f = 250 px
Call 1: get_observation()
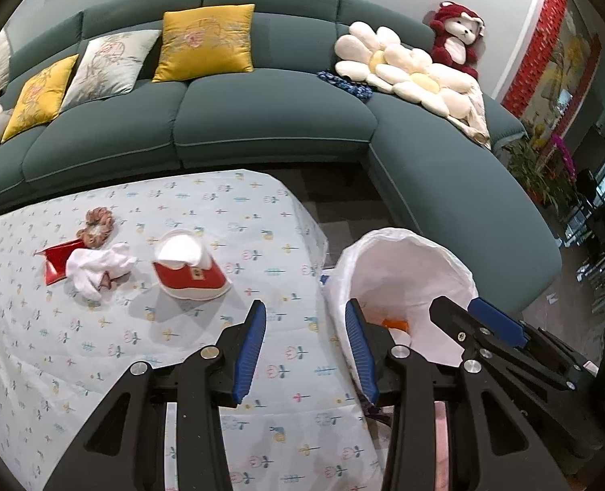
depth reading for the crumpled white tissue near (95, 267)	231mm
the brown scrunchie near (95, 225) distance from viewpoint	294mm
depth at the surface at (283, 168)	1110mm
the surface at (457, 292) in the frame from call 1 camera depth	348mm
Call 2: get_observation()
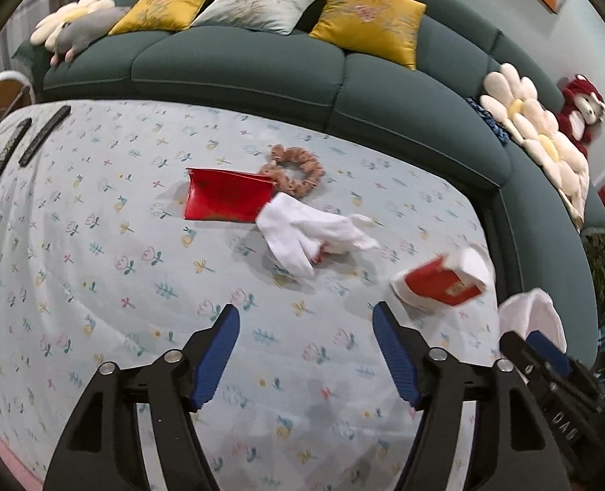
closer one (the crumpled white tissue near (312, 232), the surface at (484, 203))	the crumpled white tissue near (312, 232)
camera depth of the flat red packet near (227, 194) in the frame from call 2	237mm
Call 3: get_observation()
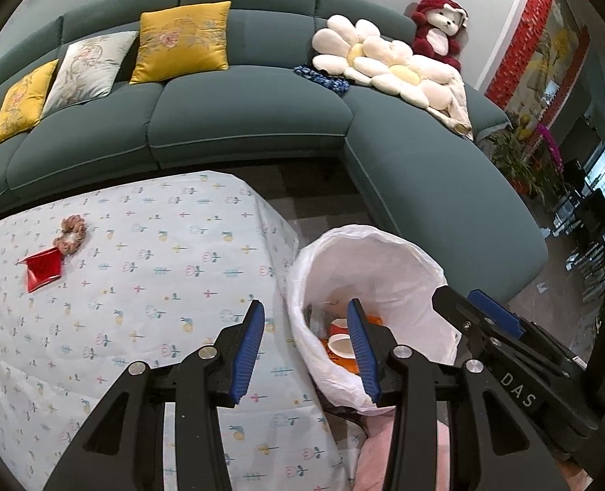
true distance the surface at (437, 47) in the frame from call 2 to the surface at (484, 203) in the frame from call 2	754mm
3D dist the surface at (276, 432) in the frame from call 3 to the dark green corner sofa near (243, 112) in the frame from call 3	784mm
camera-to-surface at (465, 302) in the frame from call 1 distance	329mm
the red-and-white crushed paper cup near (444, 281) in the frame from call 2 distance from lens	193mm
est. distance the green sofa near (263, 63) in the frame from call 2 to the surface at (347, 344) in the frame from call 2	712mm
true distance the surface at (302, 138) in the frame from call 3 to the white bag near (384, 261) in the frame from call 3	569mm
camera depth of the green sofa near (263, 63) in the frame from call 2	555mm
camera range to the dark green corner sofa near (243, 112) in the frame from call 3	674mm
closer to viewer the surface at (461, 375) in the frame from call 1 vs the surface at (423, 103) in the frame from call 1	the surface at (461, 375) in the frame from call 1
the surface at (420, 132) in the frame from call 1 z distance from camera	749mm
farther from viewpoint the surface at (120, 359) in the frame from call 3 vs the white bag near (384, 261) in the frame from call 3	the white bag near (384, 261) in the frame from call 3
